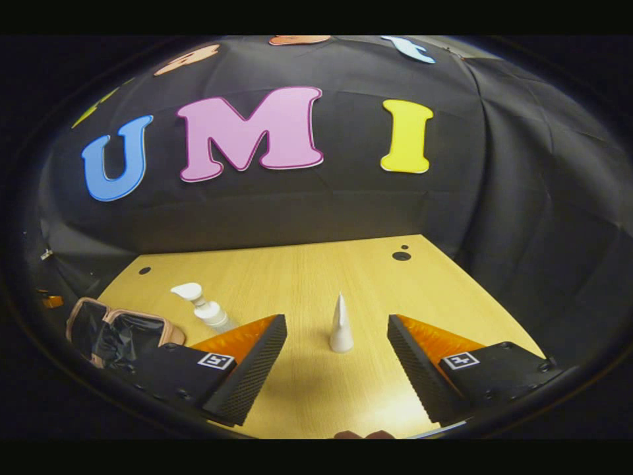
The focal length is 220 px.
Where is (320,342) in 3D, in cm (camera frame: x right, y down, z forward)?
(0.3, 21.5, 33.7)

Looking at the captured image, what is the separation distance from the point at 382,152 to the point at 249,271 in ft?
1.799

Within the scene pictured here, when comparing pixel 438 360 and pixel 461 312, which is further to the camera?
pixel 461 312

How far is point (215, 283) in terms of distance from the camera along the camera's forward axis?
51.3 centimetres

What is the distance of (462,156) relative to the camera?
578mm

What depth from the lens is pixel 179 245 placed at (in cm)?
60.6

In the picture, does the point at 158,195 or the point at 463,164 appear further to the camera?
the point at 463,164

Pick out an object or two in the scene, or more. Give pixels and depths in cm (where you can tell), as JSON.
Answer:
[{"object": "white cone-shaped tube", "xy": [340, 324]}, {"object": "table", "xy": [306, 270], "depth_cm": 56.4}, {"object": "white pump bottle", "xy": [206, 307]}, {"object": "open suitcase", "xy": [109, 330]}]

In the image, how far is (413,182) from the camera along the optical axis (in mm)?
615

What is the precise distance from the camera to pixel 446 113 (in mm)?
487

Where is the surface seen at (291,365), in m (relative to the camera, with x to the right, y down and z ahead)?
(-0.048, 0.242, 0.289)

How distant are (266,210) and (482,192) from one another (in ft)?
2.810

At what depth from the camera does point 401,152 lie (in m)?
0.553

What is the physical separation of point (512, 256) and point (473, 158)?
501 millimetres

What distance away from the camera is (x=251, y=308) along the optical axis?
0.428 metres

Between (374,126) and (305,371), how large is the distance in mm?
674

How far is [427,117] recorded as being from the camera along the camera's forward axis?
19.36 inches
